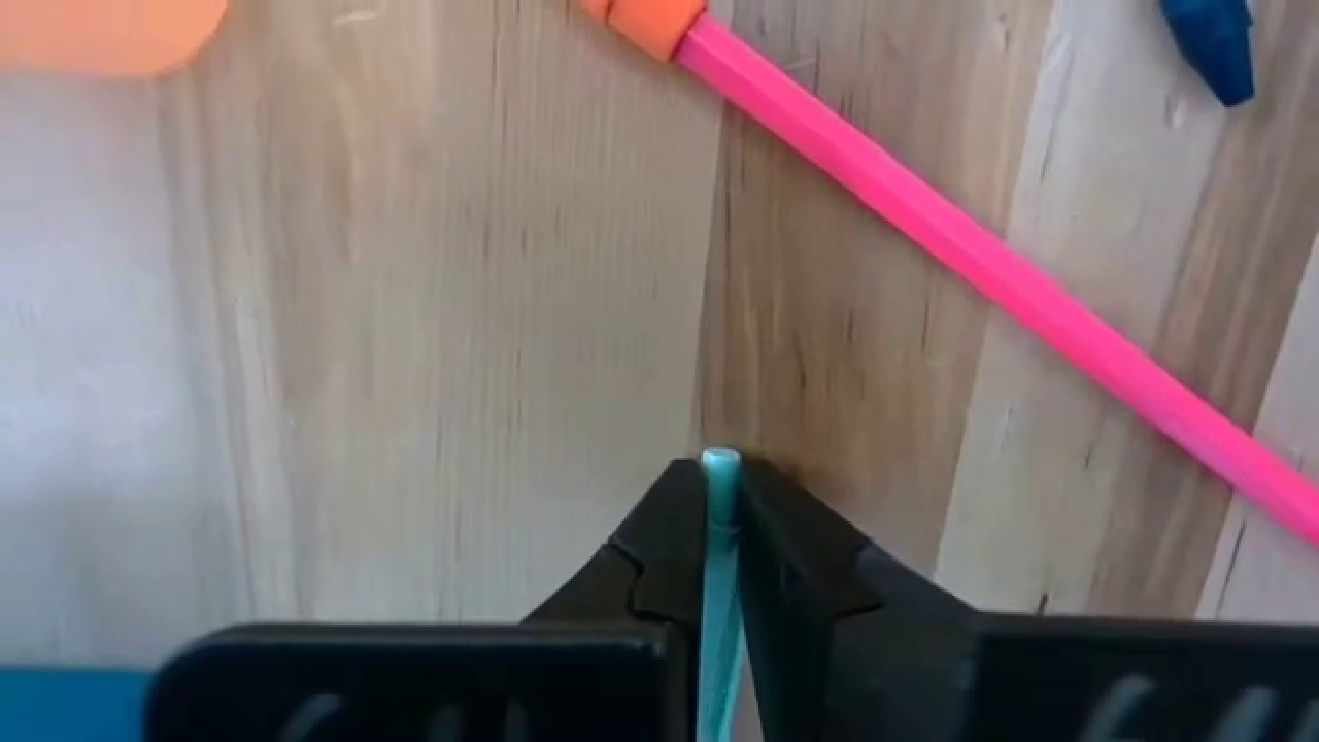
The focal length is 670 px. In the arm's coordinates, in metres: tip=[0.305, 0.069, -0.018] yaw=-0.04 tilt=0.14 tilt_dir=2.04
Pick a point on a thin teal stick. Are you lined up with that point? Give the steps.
Thin teal stick: pixel (720, 598)
Where the gripper would land: (725, 492)
Offset right in the picture ≈ -0.001 m
Offset up in the picture ≈ -0.015 m
Picture right, in the arm's axes = (cos(yaw), sin(yaw)) = (cos(-0.04), sin(-0.04)) = (0.999, -0.040)
Picture up, in the arm's axes = (-sin(yaw), cos(yaw)) = (0.040, 0.999)
Move = offset right × picture right + offset up × picture up = -0.001 × (0.999, -0.040) + (-0.015) × (0.040, 0.999) = (-0.002, -0.015) m
New position = tip + move = (0.305, 0.069) + (-0.002, -0.015) = (0.303, 0.054) m
Distance to move = √((-0.002)² + (-0.015)²) = 0.015 m
Lined up (within 0.02 m)? 0.015 < 0.02, so yes
